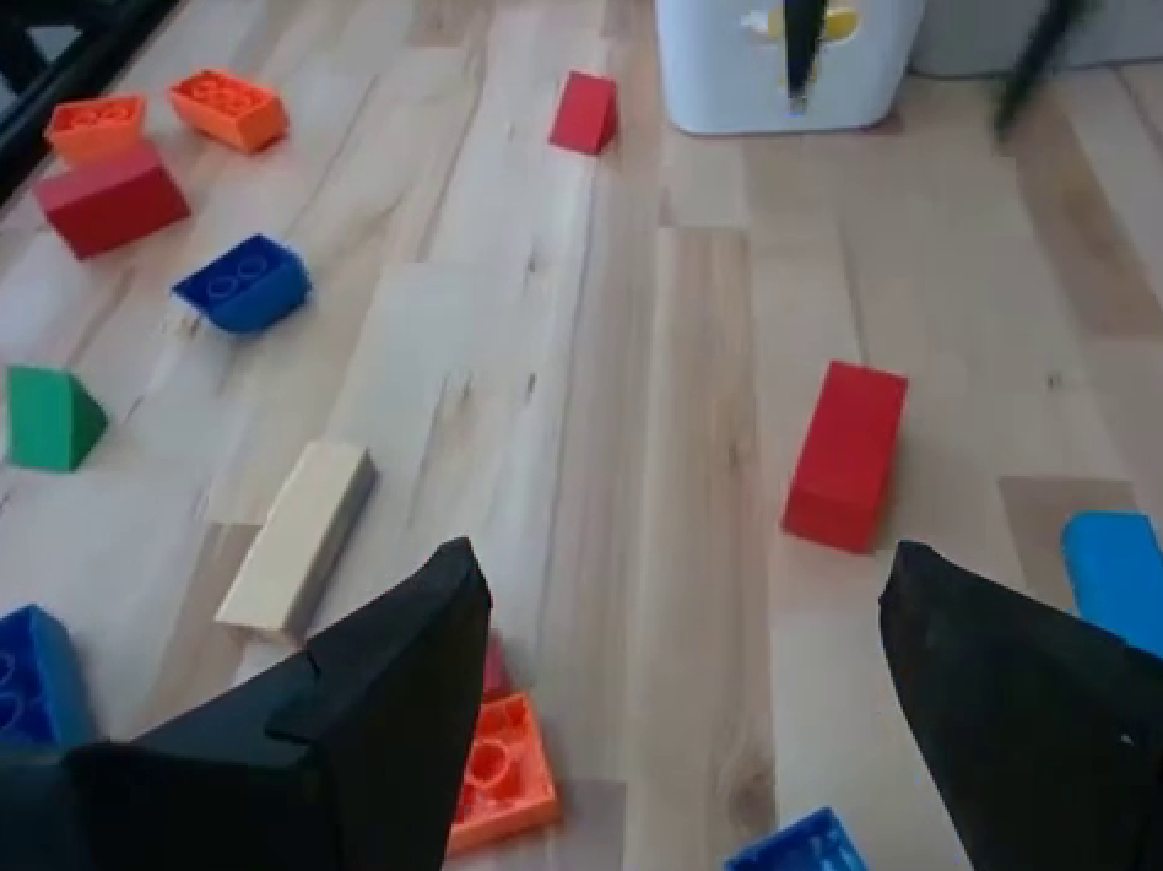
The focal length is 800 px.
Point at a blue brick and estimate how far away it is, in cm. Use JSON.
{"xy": [249, 285], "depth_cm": 35.0}
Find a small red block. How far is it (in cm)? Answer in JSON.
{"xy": [842, 464], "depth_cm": 26.3}
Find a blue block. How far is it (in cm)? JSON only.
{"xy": [3, 673], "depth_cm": 24.5}
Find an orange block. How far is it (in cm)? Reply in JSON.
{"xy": [506, 793], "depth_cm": 21.8}
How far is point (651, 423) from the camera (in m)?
0.316
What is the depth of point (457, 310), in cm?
36.0
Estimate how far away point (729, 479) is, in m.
0.297
